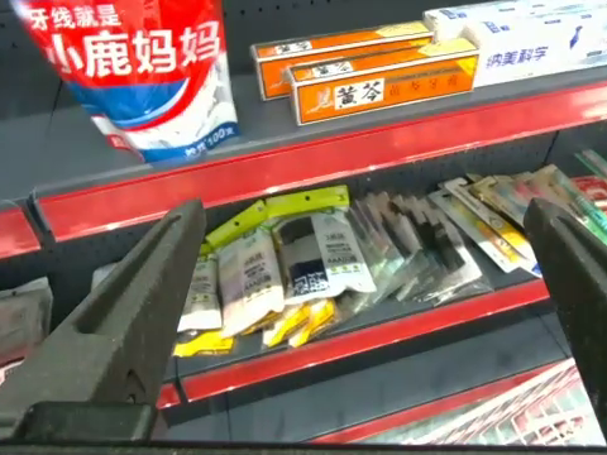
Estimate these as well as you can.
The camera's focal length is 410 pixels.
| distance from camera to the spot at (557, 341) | 102.1 centimetres |
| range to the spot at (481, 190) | 85.5 centimetres |
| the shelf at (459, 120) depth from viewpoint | 40.1 centimetres |
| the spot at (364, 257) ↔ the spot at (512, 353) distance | 57.9 centimetres |
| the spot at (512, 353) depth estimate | 101.2 centimetres |
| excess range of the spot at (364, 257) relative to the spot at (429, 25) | 28.4 centimetres |
